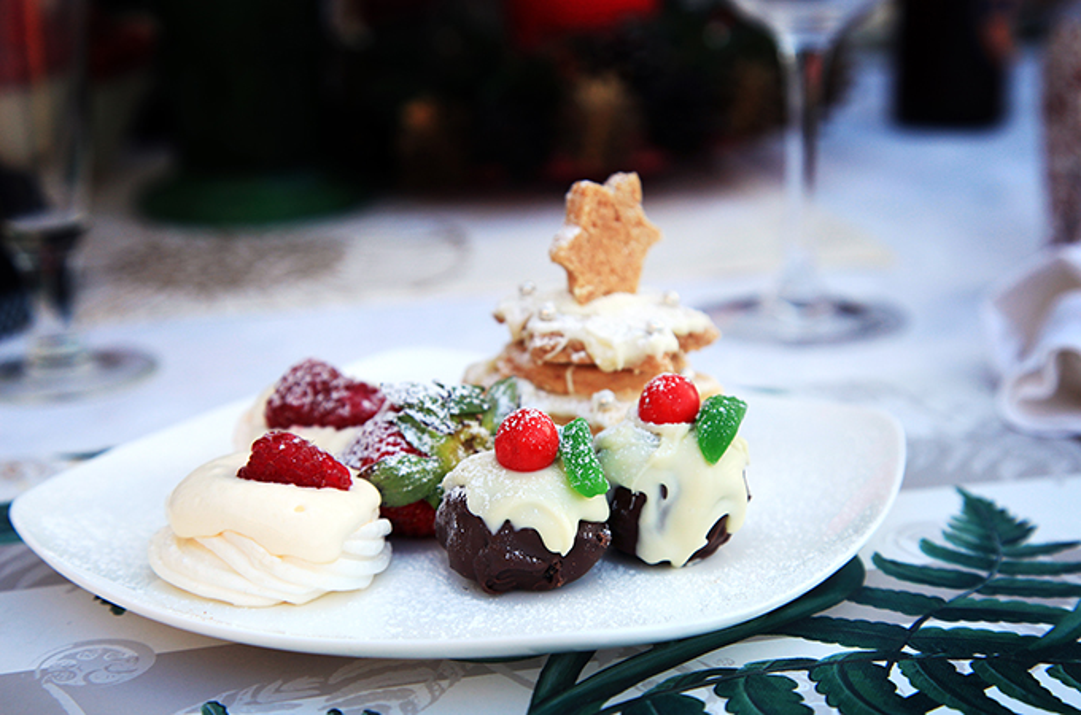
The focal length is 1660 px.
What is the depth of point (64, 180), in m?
0.607
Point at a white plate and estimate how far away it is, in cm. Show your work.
Location: (437, 604)
Edge pixels: (37, 553), (883, 515)
Apparent size = √((883 − 37)² + (553 − 515)²) = 847 px
Physical size ≈ 20.7 cm
Distance from the camera = focal length × physical size / apparent size = 1660 × 20.7 / 847 = 40.6 cm
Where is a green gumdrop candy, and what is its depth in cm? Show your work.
Location: (581, 459)
Edge pixels: (569, 423), (593, 496)
Apparent size = √((593 − 569)² + (496 − 423)²) = 77 px
Physical size ≈ 1.8 cm
Distance from the camera = focal length × physical size / apparent size = 1660 × 1.8 / 77 = 38.8 cm
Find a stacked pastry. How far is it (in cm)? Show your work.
Location: (596, 316)
Edge pixels: (565, 421), (638, 180)
Apparent size = √((638 − 565)² + (421 − 180)²) = 252 px
Physical size ≈ 7.1 cm
Distance from the camera = focal length × physical size / apparent size = 1660 × 7.1 / 252 = 46.8 cm
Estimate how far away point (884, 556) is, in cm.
43.0
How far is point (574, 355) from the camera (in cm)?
45.3
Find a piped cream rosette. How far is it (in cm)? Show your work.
Location: (267, 539)
Edge pixels: (156, 536), (388, 545)
Apparent size = √((388 − 156)² + (545 − 536)²) = 232 px
Physical size ≈ 5.5 cm
Distance from the camera = focal length × physical size / apparent size = 1660 × 5.5 / 232 = 39.4 cm
